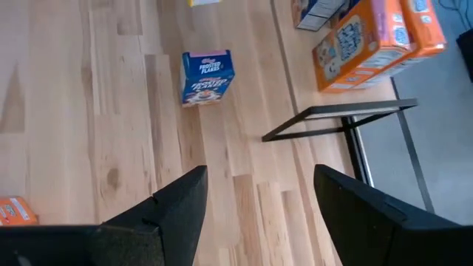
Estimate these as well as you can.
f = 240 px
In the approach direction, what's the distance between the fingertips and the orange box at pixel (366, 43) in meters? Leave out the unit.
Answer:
0.192
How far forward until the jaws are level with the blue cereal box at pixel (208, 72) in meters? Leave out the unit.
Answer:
0.255
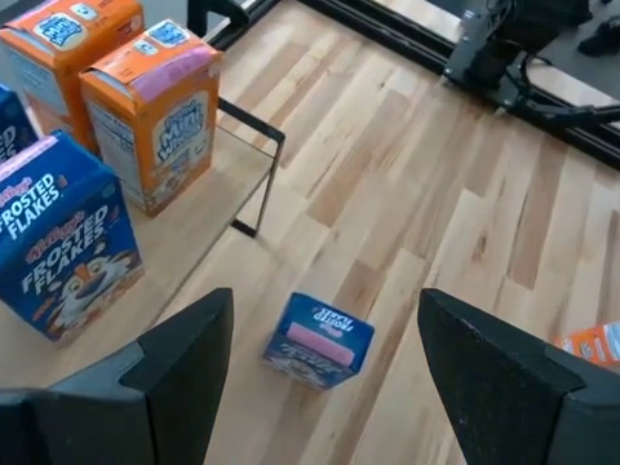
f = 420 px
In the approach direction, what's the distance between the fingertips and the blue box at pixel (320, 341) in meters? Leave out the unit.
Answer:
0.181
